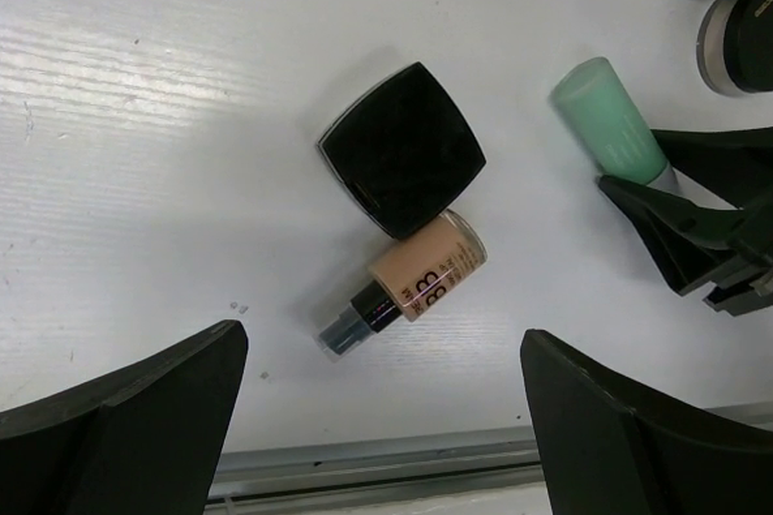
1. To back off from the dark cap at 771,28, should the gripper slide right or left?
Left
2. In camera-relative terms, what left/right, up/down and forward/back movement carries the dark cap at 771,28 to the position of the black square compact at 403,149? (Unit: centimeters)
Left by 21.1 cm, down by 8.2 cm, back by 4.6 cm
